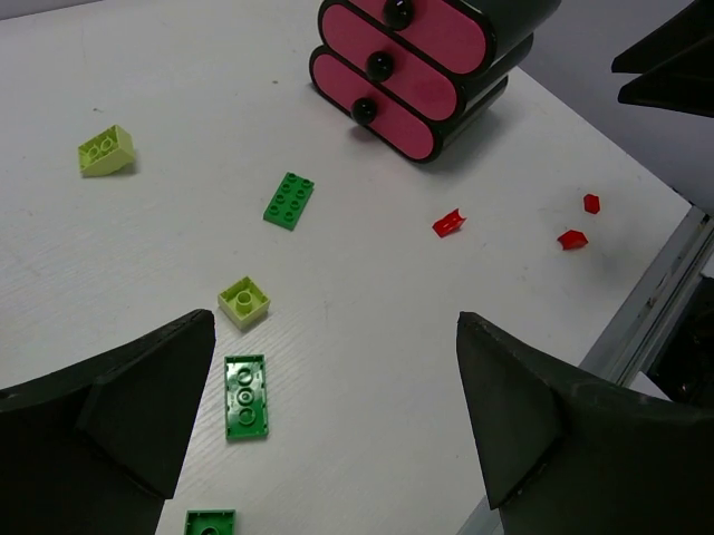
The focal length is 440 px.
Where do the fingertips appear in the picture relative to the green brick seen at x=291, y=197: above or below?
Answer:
below
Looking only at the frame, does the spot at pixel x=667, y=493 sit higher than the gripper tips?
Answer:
no
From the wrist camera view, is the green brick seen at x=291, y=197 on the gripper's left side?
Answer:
yes
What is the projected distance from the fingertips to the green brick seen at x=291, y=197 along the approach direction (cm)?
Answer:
approximately 26.4 centimetres
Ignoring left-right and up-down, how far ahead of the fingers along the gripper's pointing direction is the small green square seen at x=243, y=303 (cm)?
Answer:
approximately 13.0 centimetres
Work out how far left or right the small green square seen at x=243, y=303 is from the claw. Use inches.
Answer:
left 3.3 inches
